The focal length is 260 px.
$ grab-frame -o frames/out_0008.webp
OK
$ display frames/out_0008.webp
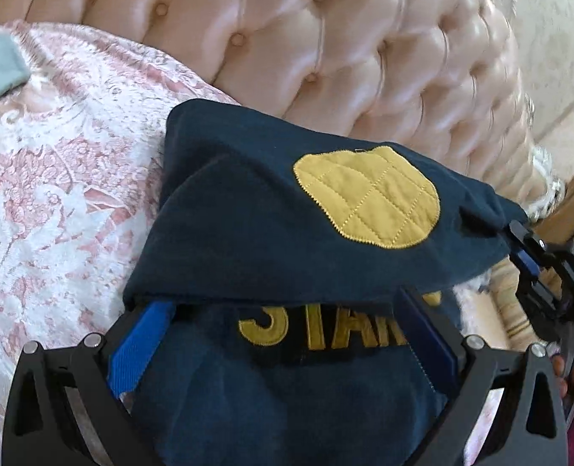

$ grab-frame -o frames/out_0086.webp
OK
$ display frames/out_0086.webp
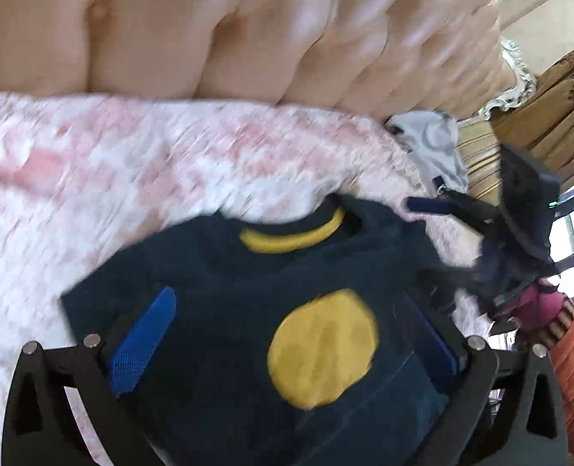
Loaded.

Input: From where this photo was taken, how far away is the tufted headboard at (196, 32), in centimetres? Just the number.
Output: 18.3
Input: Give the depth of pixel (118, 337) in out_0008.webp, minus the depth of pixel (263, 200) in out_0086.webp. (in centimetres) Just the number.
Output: -16.5
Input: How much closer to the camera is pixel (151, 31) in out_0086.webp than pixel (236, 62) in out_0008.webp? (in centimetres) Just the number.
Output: 17.1
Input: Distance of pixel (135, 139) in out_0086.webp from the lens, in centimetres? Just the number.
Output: 18.4
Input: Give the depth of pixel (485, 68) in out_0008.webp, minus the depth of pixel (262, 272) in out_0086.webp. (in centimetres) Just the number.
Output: 16.6
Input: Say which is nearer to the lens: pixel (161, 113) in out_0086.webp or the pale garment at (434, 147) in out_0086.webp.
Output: pixel (161, 113) in out_0086.webp
